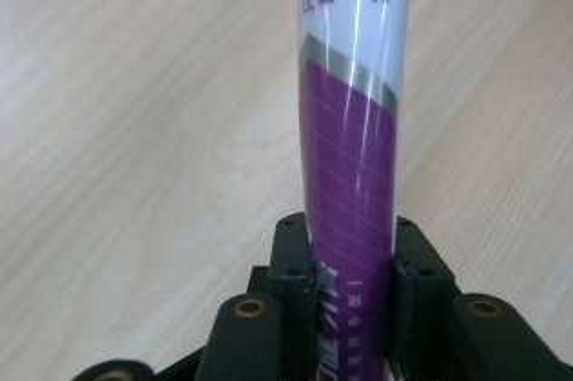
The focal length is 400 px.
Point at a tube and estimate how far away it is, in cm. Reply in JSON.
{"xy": [350, 29], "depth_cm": 7.0}
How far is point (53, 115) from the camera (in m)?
0.176
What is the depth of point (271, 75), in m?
0.184
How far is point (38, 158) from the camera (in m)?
0.171
